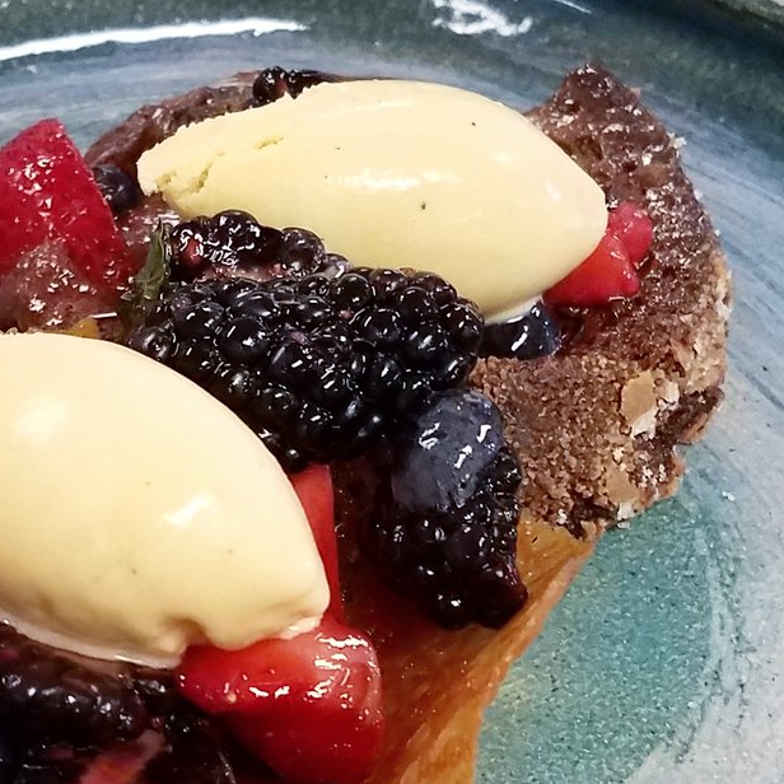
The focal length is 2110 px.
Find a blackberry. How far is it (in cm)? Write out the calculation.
Location: (315, 353)
Opposite edges: (129, 340), (474, 355)
Size in pixels = √((474 - 129)² + (355 - 340)²) = 345 px
Physical size ≈ 3.8 cm
Depth = focal length × physical size / size in pixels = 2110 × 3.8 / 345 = 23.2 cm
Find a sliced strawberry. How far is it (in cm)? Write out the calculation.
Location: (297, 700)
Opposite edges: (180, 667), (382, 726)
Size in pixels = √((382 - 180)² + (726 - 667)²) = 210 px
Physical size ≈ 2.3 cm
Depth = focal length × physical size / size in pixels = 2110 × 2.3 / 210 = 23.1 cm
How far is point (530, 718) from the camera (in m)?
0.256
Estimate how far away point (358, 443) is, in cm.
23.4
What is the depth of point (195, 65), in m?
0.322
